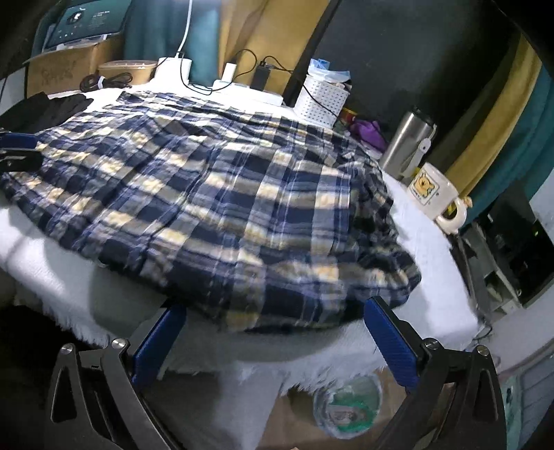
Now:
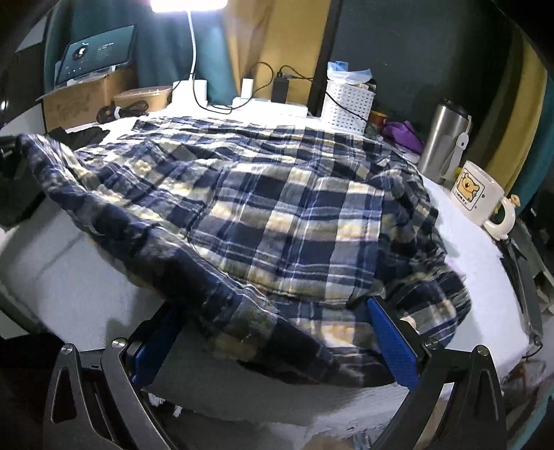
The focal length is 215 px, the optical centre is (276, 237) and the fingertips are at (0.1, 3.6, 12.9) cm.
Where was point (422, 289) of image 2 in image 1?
[382, 258]
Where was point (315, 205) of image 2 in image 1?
[296, 181]
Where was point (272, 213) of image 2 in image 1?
[261, 184]
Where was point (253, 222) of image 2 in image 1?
[246, 189]
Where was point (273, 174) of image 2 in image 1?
[260, 154]
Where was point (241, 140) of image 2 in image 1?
[224, 121]
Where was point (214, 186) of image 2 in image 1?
[208, 160]
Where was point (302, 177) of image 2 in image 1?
[284, 158]
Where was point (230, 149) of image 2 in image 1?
[215, 128]
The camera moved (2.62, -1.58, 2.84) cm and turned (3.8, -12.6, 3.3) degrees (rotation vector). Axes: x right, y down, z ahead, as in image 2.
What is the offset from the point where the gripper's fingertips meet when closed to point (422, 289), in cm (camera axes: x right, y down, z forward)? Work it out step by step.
Same point in image 1: (382, 258)
Lens distortion: too large to triangulate
Depth by eye ≈ 11.5 cm
Right of the camera ≈ 9.8 cm
Down from the camera ≈ 3.5 cm
From the fingertips = (right, down, depth) - fingertips = (9.8, 3.5, 11.5) - (0.1, 3.6, 12.9) = (9.7, -0.1, -1.4) cm
Is that point where the fingertips would close? no
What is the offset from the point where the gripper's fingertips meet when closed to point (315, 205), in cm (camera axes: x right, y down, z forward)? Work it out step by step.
Same point in image 1: (296, 181)
Lens distortion: small
With the camera's turn undone = (296, 181) rotated by (-3.8, 12.6, -3.3) degrees = (342, 191)
Parallax in x = 342 - 315 = 27 px
Pixels from centre = 342 - 276 = 66 px
Depth = (focal length * move right - pixels from centre * move ahead) / parallax = (215 * 2.62 - 66 * 2.84) / 27 = (563.3 - 187.44) / 27 = 375.86 / 27 = 13.9 cm
Right of the camera = (x - centre x) * depth / focal length = (315 - 276) * 13.9 / 215 = 2.5 cm
Down from the camera = (y - centre y) * depth / focal length = (205 - 237) * 13.9 / 215 = -2.1 cm
From the fingertips = (right, down, depth) - fingertips = (2.5, -2.1, 13.9) - (0.1, 3.6, 12.9) = (2.4, -5.7, 1.0) cm
Is that point where the fingertips would close? no
